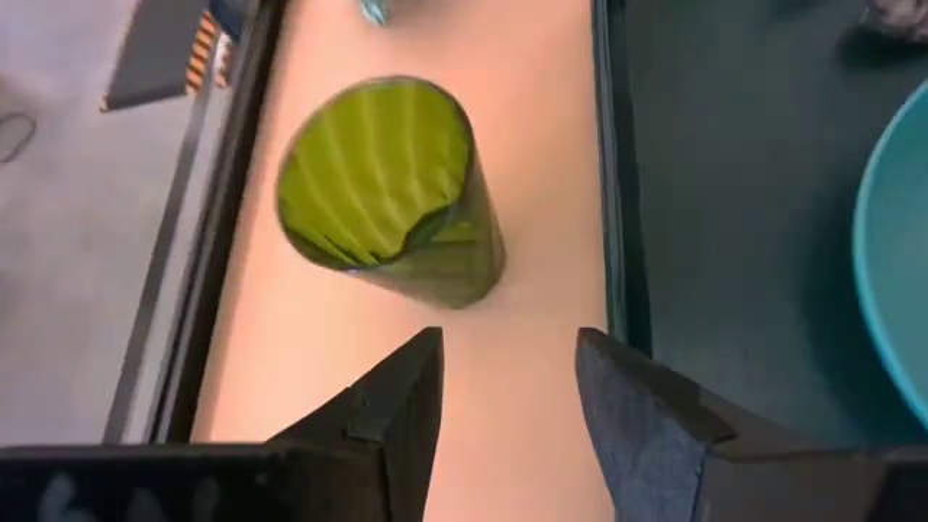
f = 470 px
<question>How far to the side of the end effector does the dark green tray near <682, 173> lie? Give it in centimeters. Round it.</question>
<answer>right by 13</answer>
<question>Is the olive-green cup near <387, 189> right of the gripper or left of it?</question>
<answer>left</answer>
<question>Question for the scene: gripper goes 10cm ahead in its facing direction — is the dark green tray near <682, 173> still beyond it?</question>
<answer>Yep</answer>
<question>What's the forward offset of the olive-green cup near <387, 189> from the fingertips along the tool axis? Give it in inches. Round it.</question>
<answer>6</answer>
